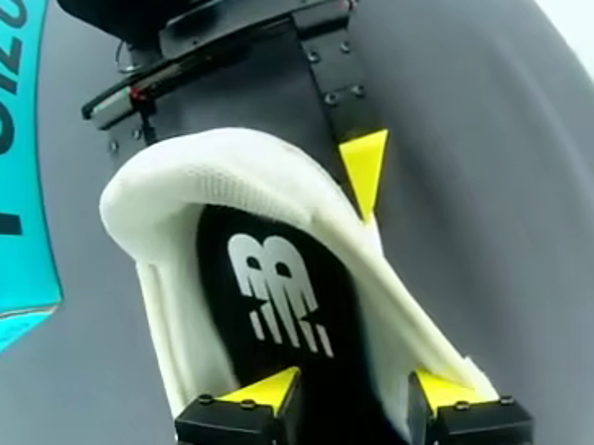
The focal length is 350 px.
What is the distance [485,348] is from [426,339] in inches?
3.80

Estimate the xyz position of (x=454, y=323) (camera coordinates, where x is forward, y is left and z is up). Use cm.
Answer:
(16.0, -8.1, -5.3)

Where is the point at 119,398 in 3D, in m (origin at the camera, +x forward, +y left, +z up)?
(0.186, 0.123, -0.112)

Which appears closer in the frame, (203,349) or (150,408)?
(203,349)

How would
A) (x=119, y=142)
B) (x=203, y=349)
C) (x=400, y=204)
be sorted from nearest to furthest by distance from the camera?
(x=203, y=349) < (x=119, y=142) < (x=400, y=204)

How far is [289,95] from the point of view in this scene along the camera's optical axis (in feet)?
0.60

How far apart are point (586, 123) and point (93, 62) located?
355 millimetres

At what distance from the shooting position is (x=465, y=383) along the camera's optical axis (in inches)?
3.37

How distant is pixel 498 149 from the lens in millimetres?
166

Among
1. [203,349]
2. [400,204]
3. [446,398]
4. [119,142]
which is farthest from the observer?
[400,204]

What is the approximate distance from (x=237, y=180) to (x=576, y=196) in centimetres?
19.6

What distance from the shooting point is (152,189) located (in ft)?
0.23

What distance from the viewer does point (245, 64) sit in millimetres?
191

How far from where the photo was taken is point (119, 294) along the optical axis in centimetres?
19.1

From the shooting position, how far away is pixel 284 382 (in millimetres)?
103

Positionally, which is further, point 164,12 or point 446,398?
point 164,12

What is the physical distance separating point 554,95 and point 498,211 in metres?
0.09

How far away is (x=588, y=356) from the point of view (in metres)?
0.14

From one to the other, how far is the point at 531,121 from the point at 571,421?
19.7cm

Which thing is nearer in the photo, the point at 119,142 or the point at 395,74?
the point at 119,142

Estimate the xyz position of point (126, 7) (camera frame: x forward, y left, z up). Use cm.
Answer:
(9.7, 6.6, 7.8)

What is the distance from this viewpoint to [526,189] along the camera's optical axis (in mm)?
161

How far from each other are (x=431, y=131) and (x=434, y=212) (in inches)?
1.78
